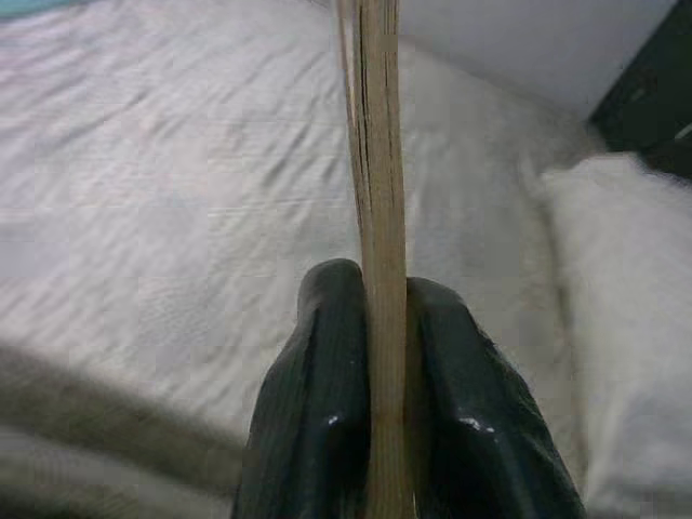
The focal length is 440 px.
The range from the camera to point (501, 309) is 57.7 cm.
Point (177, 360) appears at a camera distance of 37.2 cm.
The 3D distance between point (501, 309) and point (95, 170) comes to 52.0 cm.
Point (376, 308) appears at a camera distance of 7.4 cm.
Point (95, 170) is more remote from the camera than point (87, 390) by 15.7 cm.
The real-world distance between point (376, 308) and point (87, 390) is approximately 34.7 cm.
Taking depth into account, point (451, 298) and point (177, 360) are 34.6 cm apart.
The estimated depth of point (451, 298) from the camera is 7.6 cm.
